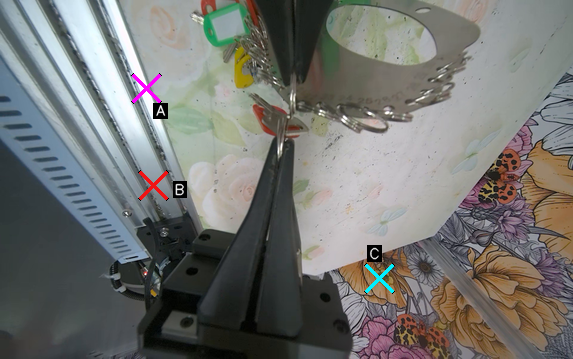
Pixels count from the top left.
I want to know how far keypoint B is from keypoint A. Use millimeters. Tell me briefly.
They're about 113 millimetres apart.
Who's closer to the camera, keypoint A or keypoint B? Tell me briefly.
Keypoint A is in front.
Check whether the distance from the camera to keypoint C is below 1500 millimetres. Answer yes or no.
yes
